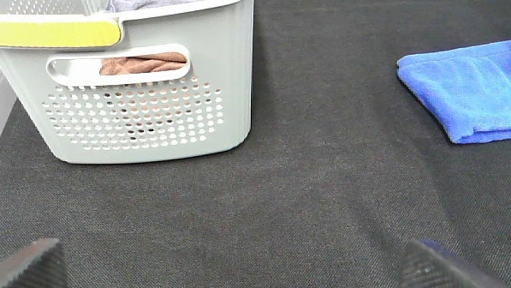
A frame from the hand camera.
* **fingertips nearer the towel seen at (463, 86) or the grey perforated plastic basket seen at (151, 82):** The grey perforated plastic basket.
